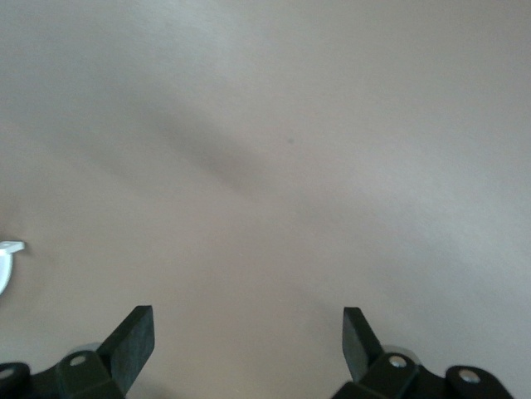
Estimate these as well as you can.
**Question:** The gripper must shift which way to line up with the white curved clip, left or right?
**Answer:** Left

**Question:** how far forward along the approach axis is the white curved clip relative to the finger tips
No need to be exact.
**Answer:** ~165 mm

